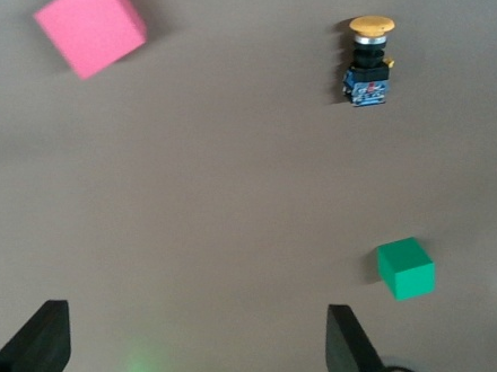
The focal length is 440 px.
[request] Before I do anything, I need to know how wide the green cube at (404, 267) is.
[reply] 0.071 meters
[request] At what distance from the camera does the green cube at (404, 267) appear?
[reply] 0.520 meters
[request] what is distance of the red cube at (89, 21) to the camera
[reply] 0.328 meters
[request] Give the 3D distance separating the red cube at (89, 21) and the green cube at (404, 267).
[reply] 0.436 meters
